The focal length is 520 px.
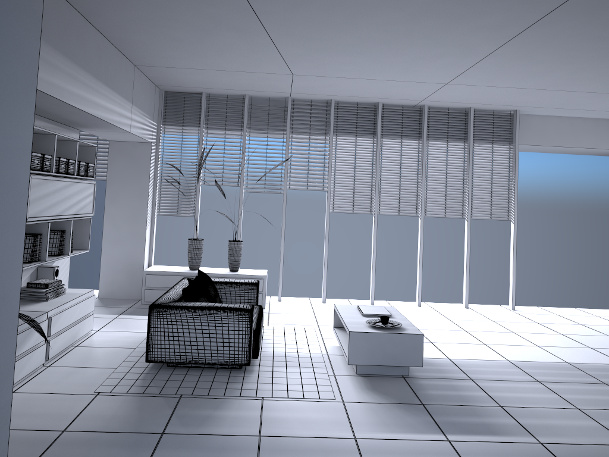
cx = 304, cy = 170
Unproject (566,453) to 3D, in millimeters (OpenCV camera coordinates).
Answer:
(1628, 1757, 3257)

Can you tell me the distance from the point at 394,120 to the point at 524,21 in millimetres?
3816

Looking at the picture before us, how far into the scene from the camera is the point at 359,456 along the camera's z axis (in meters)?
3.09

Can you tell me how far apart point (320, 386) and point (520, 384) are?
1.77 metres

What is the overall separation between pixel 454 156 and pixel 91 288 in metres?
13.5

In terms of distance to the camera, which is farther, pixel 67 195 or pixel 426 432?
pixel 67 195

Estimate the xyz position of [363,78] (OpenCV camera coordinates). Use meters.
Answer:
(0.73, -1.15, 6.55)

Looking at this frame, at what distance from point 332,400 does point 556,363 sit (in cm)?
261

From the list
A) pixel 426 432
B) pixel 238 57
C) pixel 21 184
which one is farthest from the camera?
pixel 238 57

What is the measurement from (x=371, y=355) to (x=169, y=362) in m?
1.71

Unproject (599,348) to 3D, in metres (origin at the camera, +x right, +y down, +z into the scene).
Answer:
(3.30, 1.99, 5.85)

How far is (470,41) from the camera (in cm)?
494

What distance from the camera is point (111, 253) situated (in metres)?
7.40

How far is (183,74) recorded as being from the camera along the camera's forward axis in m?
6.79

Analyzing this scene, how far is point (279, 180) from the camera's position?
7.97 m

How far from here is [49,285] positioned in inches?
193

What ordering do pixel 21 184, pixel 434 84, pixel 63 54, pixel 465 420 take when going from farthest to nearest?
pixel 434 84
pixel 63 54
pixel 465 420
pixel 21 184

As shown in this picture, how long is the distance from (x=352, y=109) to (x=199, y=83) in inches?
93.2

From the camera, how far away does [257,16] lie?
178 inches

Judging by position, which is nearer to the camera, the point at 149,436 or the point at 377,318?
the point at 149,436

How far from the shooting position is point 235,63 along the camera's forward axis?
613 centimetres

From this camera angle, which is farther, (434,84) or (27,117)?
(434,84)

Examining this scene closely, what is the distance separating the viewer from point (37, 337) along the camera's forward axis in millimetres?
4206
